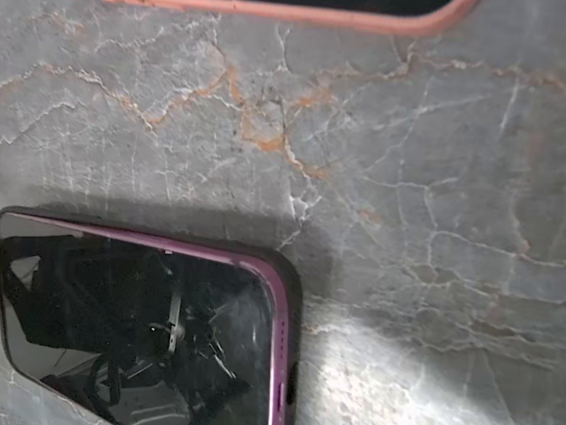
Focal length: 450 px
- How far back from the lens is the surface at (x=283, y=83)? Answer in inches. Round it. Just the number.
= 5
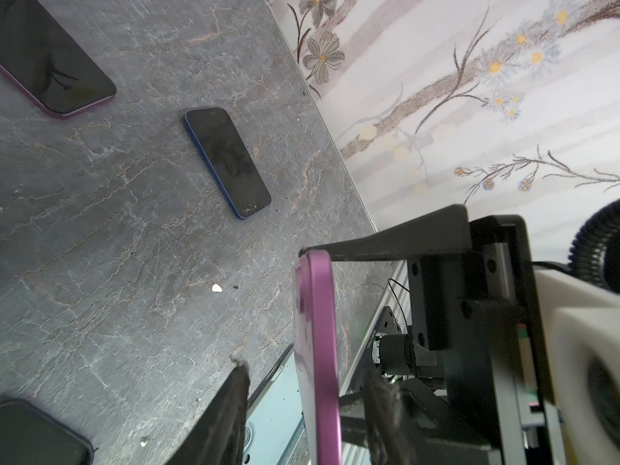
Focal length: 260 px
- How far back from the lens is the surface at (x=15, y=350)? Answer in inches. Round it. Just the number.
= 7
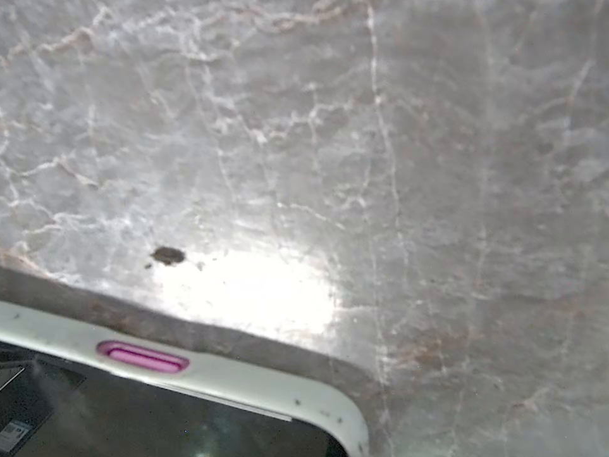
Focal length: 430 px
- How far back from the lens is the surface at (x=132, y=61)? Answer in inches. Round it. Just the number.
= 3
